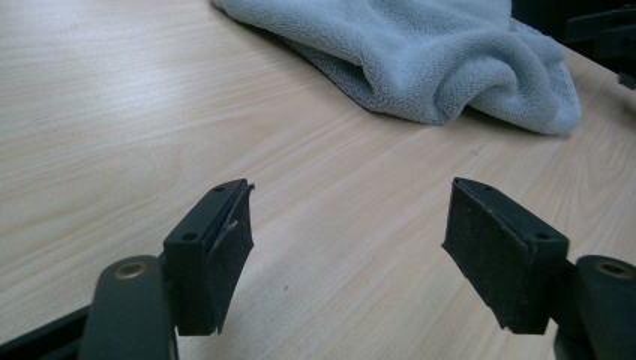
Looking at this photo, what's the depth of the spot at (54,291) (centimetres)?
I'd say 11.4 centimetres.
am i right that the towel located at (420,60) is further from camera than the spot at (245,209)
yes
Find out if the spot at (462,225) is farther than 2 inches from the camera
yes
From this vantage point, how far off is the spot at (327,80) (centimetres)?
Depth: 25.4 centimetres.
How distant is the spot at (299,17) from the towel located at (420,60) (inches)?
About 3.7 inches apart.
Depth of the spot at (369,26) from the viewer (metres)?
About 0.269 metres from the camera.
